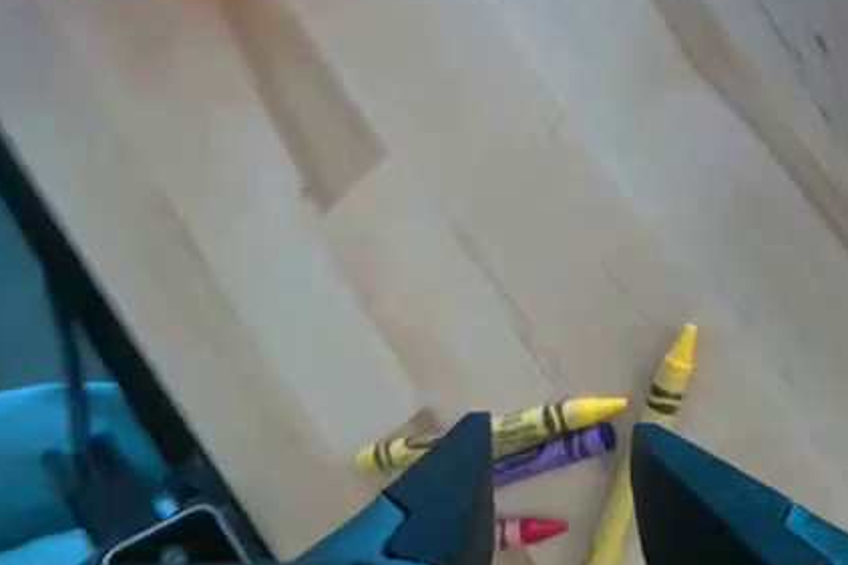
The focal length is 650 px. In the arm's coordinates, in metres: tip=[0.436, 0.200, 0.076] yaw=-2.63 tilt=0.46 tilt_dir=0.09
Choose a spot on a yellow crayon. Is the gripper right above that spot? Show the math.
Yellow crayon: pixel (676, 366)
Going straight down, the gripper lands at: (666, 359)
Error right in the picture ≈ 0.003 m
Error up in the picture ≈ -0.001 m
Picture right, in the arm's axes = (cos(yaw), sin(yaw)) = (cos(-2.63), sin(-2.63)) = (-0.872, -0.490)
Picture up, in the arm's axes = (-sin(yaw), cos(yaw)) = (0.490, -0.872)
Move = error right · picture right + error up · picture up = 0.003 · (-0.872, -0.490) + (-0.001) · (0.490, -0.872) = (-0.003, -0.001) m
New position = tip + move = (0.436, 0.200) + (-0.003, -0.001) = (0.433, 0.199) m
Distance to move = √((-0.003)² + (-0.001)²) = 0.003 m
Lined up (within 0.02 m)? 0.003 < 0.02, so yes
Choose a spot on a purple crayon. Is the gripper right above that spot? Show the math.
Purple crayon: pixel (587, 443)
Going straight down, the gripper lands at: (666, 359)
Error right in the picture ≈ -0.020 m
Error up in the picture ≈ -0.025 m
Picture right, in the arm's axes = (cos(yaw), sin(yaw)) = (cos(-2.63), sin(-2.63)) = (-0.872, -0.490)
Picture up, in the arm's axes = (-sin(yaw), cos(yaw)) = (0.490, -0.872)
Move = error right · picture right + error up · picture up = -0.020 · (-0.872, -0.490) + (-0.025) · (0.490, -0.872) = (0.005, 0.032) m
New position = tip + move = (0.436, 0.200) + (0.005, 0.032) = (0.441, 0.232) m
Distance to move = √(0.005² + 0.032²) = 0.032 m
Lined up (within 0.02 m)? 0.032 ≥ 0.02, so no
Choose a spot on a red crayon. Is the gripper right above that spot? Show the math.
Red crayon: pixel (519, 531)
Going straight down, the gripper lands at: (666, 359)
Error right in the picture ≈ -0.042 m
Error up in the picture ≈ -0.058 m
Picture right, in the arm's axes = (cos(yaw), sin(yaw)) = (cos(-2.63), sin(-2.63)) = (-0.872, -0.490)
Picture up, in the arm's axes = (-sin(yaw), cos(yaw)) = (0.490, -0.872)
Move = error right · picture right + error up · picture up = -0.042 · (-0.872, -0.490) + (-0.058) · (0.490, -0.872) = (0.008, 0.071) m
New position = tip + move = (0.436, 0.200) + (0.008, 0.071) = (0.444, 0.271) m
Distance to move = √(0.008² + 0.071²) = 0.071 m
Lined up (within 0.02 m)? 0.071 ≥ 0.02, so no
